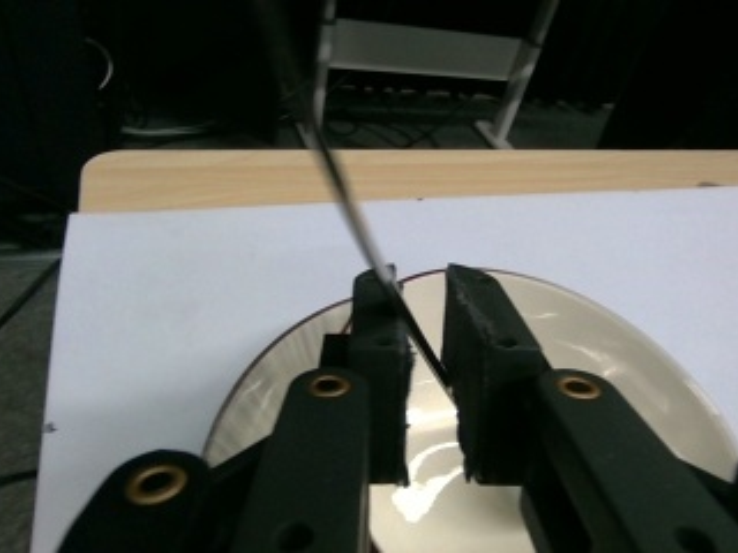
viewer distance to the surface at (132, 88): 138 centimeters
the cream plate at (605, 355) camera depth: 17 centimeters
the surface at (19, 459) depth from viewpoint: 79 centimeters
